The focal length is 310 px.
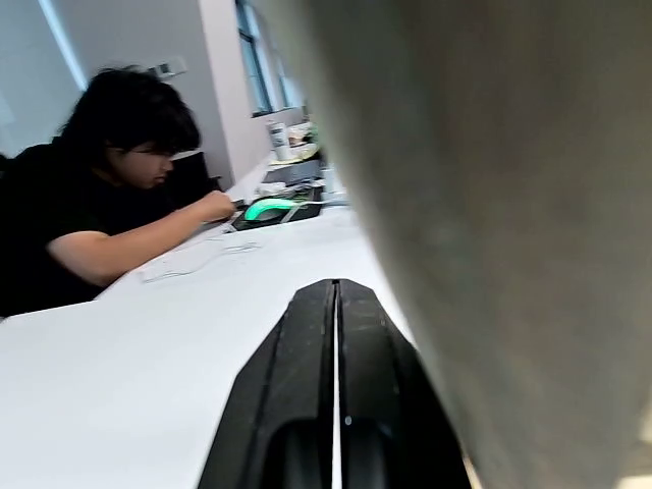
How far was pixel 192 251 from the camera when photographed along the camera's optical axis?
2.105ft

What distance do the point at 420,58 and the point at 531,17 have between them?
0.051 ft

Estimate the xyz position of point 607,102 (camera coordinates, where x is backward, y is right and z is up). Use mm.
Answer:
(-45, 41, 24)

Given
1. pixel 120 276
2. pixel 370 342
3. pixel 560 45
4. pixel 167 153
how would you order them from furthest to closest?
pixel 167 153
pixel 120 276
pixel 370 342
pixel 560 45

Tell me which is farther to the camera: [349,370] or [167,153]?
[167,153]

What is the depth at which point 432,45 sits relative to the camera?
0.047 metres

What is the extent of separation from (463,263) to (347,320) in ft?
0.093

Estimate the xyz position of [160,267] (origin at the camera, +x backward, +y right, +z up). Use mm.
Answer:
(-588, -327, -3)

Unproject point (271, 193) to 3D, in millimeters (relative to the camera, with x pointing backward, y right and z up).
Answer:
(-913, -181, 216)

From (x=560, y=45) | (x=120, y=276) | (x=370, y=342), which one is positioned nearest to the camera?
(x=560, y=45)

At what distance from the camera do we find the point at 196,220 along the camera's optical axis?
0.717 metres

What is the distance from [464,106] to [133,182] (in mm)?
908

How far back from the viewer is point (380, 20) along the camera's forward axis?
0.156 feet

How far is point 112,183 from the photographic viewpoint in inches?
29.80

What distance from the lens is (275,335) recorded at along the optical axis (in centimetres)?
6.9

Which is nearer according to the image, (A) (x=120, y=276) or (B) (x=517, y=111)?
(B) (x=517, y=111)

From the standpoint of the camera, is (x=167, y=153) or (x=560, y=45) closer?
(x=560, y=45)

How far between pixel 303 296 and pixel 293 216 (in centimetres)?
64.1

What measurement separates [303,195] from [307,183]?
4.42 inches

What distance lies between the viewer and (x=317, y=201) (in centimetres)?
76.2

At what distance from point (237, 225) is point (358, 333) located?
71.0cm

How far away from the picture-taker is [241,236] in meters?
0.658

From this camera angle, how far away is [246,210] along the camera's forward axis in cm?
82.7
